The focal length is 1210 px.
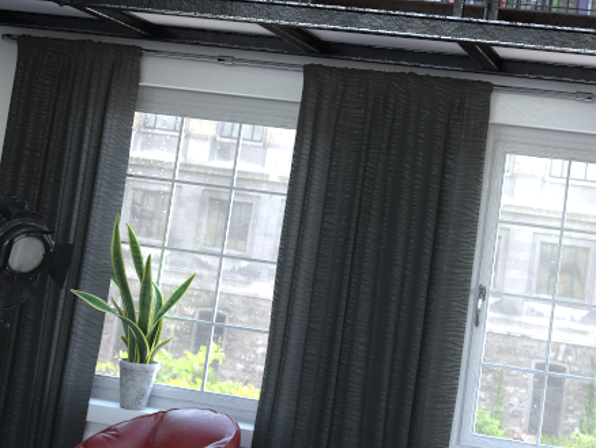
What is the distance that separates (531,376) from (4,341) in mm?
2618

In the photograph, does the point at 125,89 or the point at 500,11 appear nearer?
the point at 500,11

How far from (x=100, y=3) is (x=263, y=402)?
2.02 metres

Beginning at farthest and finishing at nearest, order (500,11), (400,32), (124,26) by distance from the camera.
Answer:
(124,26) → (500,11) → (400,32)

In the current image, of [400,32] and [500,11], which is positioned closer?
[400,32]

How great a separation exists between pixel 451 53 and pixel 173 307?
1.92 m

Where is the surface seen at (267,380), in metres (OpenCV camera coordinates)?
(-0.14, 0.74, 5.91)

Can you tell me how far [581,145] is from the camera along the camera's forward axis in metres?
5.69

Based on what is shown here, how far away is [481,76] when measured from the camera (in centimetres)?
573

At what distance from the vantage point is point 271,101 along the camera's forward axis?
20.3 ft

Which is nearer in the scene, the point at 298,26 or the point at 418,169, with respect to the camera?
the point at 298,26

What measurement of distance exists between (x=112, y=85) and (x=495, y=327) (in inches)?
89.4

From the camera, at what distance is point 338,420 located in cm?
581

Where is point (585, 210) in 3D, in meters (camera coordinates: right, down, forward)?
(1.38, -0.06, 5.69)

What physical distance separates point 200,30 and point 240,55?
23cm

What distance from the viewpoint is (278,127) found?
6160 millimetres

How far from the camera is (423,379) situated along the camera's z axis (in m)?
5.70

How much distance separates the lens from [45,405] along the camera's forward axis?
6237 millimetres

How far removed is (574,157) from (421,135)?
2.46 feet

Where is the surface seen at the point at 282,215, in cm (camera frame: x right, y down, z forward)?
(-7, -4, 616)

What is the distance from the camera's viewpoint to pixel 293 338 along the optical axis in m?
5.84

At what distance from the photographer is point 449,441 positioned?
5.68 metres

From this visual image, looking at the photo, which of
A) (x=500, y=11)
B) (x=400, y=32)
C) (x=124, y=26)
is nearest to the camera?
(x=400, y=32)
